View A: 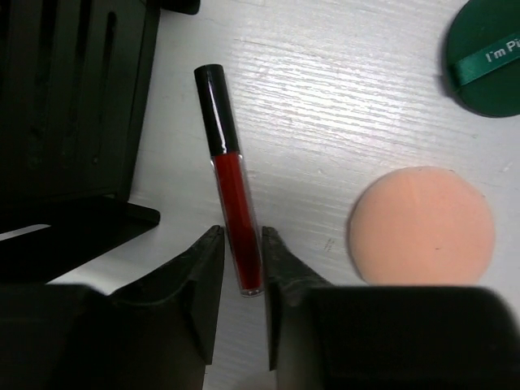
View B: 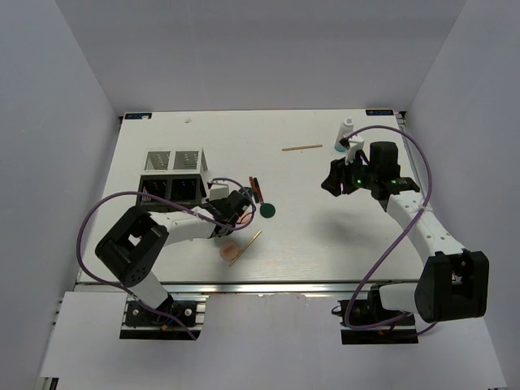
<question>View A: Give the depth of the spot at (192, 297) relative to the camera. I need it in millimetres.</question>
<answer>84 mm</answer>
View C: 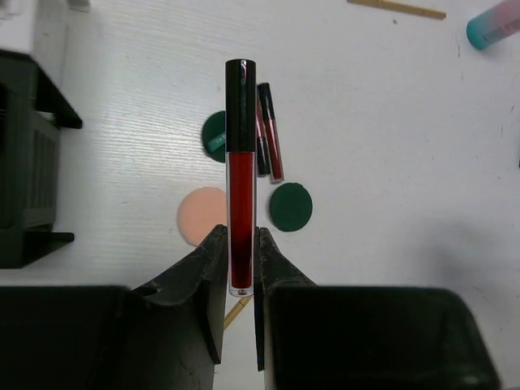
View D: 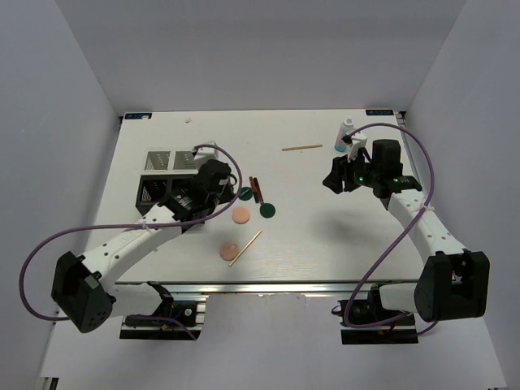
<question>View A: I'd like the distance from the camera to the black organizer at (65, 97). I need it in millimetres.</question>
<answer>92 mm</answer>
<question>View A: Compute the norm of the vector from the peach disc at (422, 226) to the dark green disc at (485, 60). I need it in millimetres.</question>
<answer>69 mm</answer>
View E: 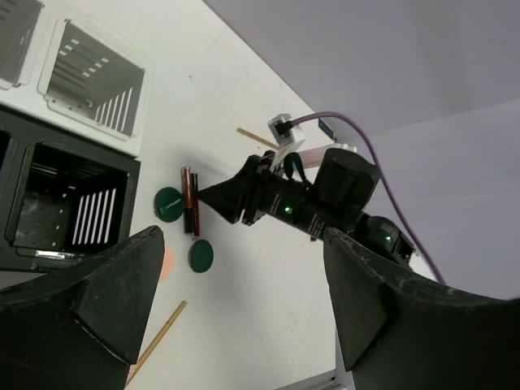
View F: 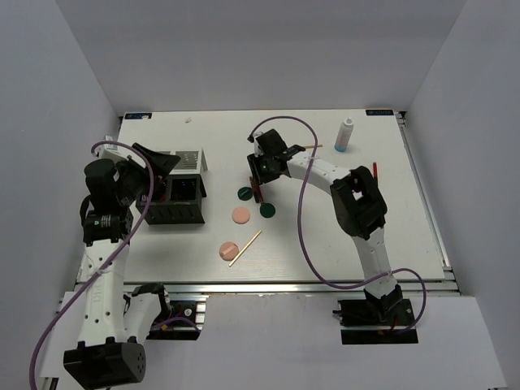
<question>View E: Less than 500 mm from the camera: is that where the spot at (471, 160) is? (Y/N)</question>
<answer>N</answer>
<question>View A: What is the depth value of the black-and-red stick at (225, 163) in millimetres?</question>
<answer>141 mm</answer>
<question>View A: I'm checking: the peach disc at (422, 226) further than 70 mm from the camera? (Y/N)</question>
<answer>Y</answer>
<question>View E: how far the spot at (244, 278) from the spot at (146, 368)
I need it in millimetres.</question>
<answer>230 mm</answer>
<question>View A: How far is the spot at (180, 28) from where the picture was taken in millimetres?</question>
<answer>144 mm</answer>
